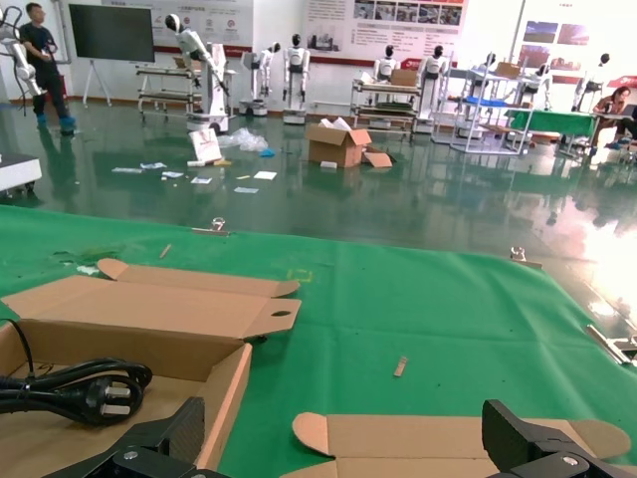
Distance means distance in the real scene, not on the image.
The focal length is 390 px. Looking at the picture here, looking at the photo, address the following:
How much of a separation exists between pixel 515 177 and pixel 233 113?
3.920m

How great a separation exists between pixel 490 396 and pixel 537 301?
0.818 ft

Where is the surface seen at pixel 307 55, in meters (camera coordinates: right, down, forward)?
(-0.191, -2.601, 5.410)

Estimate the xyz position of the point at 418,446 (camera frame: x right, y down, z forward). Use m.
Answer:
(0.089, 0.187, 0.353)

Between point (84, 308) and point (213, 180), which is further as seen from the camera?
point (213, 180)

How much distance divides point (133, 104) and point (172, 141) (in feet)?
6.011

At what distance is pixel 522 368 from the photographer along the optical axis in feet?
1.510

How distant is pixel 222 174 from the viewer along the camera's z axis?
339.4cm

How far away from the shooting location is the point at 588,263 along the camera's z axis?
7.548 feet

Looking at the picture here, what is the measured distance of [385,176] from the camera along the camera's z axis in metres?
3.759

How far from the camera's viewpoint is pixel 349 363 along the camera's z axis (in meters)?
0.460

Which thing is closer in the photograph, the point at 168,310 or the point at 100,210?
the point at 168,310

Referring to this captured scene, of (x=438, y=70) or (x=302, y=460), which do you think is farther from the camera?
(x=438, y=70)

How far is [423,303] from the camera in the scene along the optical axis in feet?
1.925

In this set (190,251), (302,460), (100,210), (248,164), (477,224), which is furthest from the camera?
(248,164)

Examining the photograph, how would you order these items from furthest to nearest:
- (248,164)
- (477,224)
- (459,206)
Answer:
1. (248,164)
2. (459,206)
3. (477,224)

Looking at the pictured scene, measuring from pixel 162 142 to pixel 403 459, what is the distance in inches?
173.46

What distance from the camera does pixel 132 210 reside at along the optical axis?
261.7 cm

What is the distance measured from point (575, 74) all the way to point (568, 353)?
5520mm

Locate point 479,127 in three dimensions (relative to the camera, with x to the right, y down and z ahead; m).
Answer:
(2.014, -1.449, 4.932)

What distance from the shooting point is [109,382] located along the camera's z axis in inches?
13.44

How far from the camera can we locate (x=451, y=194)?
11.154 feet

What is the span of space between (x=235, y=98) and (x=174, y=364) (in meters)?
5.849
